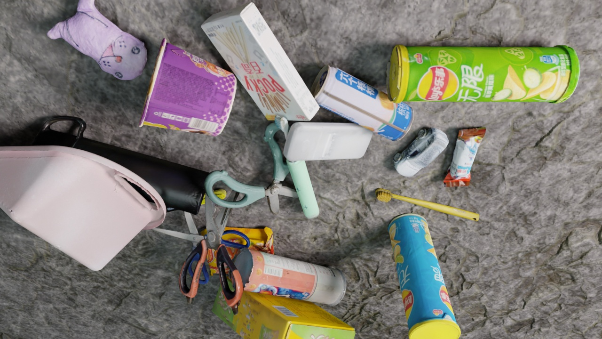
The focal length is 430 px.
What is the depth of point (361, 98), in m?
0.548
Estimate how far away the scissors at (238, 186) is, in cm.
64.0
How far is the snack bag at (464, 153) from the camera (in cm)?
65.0
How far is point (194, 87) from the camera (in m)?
0.494
